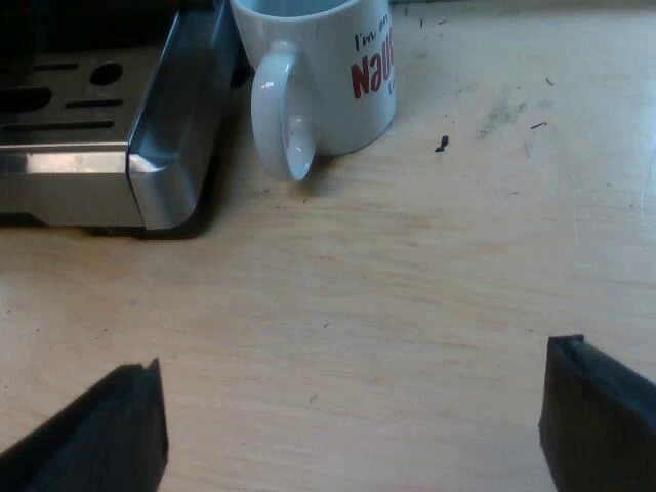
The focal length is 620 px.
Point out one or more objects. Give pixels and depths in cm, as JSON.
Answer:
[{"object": "white mug", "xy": [328, 62], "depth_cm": 31.7}]

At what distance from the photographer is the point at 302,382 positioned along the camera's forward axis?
0.296 m

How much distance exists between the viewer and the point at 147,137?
32.2 centimetres

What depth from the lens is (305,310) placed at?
31.8 cm

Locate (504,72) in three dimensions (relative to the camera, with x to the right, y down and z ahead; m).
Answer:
(0.104, -0.116, 0.393)

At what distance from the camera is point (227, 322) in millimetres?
320

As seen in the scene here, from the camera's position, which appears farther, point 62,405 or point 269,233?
point 269,233

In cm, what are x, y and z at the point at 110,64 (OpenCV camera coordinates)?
(-12.9, -11.0, 35.8)

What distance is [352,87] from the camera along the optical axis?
335 mm

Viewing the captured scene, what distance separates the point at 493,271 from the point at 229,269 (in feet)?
0.456

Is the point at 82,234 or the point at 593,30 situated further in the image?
the point at 593,30

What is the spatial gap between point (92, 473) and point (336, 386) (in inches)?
8.45

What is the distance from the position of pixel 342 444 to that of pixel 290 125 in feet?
0.562

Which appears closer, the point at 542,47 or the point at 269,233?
the point at 269,233

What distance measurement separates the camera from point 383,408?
0.283 m

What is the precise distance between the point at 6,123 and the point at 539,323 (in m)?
0.297

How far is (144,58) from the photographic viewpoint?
1.169 ft

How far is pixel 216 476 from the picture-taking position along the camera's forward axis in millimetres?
277
